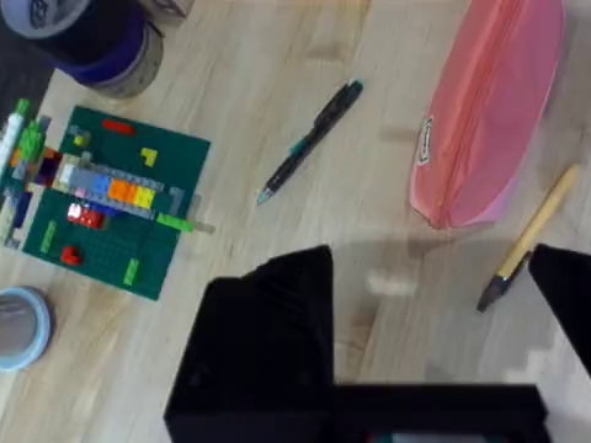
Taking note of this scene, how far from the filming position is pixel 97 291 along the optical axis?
45.4 centimetres

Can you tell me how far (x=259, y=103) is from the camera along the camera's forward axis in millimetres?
441

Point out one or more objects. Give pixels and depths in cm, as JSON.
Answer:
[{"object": "small cup", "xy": [1, 331], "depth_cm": 41.4}]

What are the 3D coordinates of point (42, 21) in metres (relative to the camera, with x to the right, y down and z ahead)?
(-0.224, -0.178, 0.421)

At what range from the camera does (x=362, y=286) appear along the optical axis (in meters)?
0.390

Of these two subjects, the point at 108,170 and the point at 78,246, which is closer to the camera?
the point at 108,170

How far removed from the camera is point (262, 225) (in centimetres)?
42.1

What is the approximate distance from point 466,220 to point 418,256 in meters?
0.055

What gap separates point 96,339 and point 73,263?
77 mm

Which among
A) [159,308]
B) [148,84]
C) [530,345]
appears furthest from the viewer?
[148,84]

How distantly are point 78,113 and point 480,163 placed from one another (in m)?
0.403

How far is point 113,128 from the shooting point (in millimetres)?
467

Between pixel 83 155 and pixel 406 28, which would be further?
pixel 83 155

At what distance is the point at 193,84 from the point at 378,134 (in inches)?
7.68

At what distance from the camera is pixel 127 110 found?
47.7 cm

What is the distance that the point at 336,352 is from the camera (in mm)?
386

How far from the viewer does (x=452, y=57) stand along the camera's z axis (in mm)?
349

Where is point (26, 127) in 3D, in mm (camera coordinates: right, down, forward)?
(-215, -76, 379)
